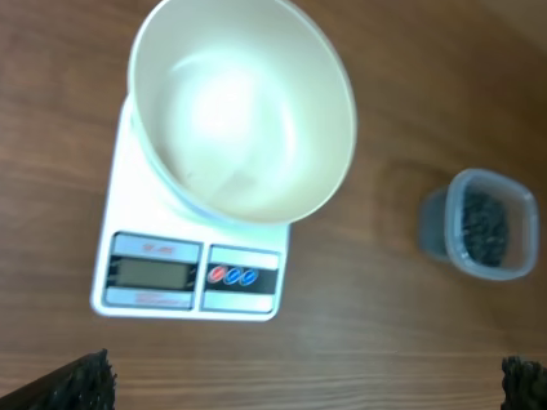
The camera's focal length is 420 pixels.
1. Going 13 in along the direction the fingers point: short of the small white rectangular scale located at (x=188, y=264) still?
No
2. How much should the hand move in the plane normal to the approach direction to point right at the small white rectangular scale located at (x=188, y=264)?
Left 4.0 in, then down 3.9 in
